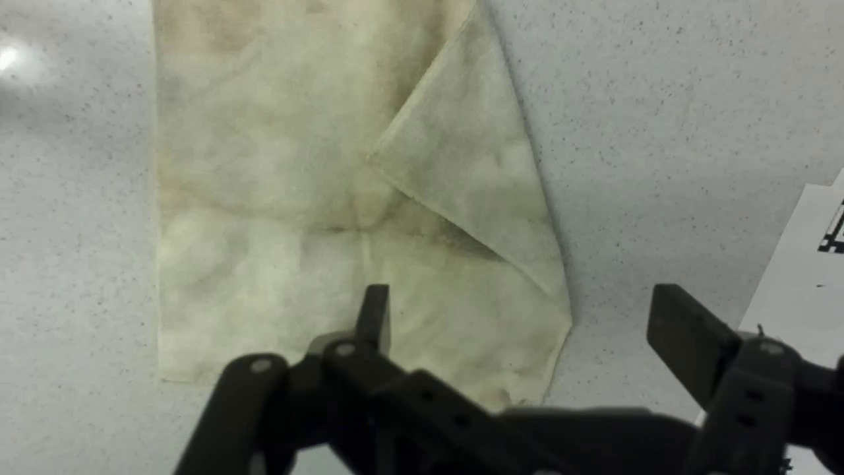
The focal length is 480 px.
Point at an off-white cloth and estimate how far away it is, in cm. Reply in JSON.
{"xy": [350, 179], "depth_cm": 29.7}
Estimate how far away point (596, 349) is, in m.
0.37
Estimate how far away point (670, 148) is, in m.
0.31
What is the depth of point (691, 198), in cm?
32.4
